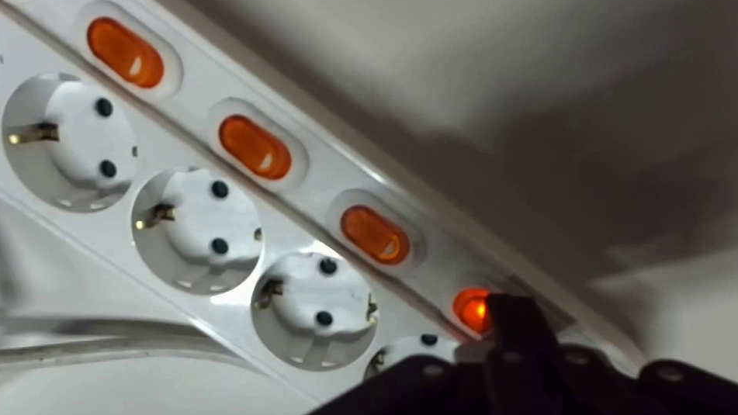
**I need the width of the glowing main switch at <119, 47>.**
Best guess: 1.1 centimeters.

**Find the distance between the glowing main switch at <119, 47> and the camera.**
About 15.0 centimeters from the camera.

